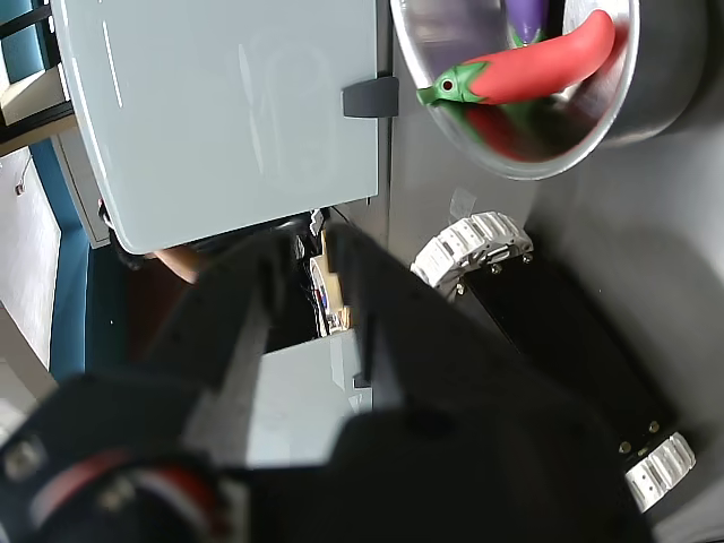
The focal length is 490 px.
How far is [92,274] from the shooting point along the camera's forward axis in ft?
12.948

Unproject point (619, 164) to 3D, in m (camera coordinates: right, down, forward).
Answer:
(0.182, -0.075, 0.282)

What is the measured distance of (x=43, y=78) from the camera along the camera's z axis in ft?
11.198

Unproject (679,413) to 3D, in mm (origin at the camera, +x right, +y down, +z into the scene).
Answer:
(234, 99, 266)

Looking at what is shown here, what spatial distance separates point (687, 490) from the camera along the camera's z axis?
25.3 centimetres

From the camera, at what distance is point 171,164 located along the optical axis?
529 mm

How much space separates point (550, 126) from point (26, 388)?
334.1 cm

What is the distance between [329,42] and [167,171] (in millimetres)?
241

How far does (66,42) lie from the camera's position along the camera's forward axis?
0.385 meters

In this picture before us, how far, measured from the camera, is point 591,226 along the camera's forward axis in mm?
328

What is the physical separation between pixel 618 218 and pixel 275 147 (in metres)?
0.404

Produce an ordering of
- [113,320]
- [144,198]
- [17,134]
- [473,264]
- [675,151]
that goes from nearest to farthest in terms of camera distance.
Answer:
[675,151] → [473,264] → [144,198] → [17,134] → [113,320]

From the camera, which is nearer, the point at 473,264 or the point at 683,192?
the point at 683,192

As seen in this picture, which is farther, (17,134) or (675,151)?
(17,134)

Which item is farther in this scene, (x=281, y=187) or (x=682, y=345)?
(x=281, y=187)

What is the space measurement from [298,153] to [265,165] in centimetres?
4.3

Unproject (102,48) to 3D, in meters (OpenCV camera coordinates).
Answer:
(-0.264, -0.241, 0.412)

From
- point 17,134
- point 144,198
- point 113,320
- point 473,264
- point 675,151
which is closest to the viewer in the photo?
point 675,151

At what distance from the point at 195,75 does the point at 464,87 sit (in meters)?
0.323

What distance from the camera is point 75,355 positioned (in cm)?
345.6

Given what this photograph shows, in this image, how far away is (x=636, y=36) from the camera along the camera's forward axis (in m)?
0.136

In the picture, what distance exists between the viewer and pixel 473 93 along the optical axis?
286 millimetres

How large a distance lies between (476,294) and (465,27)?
20.0cm
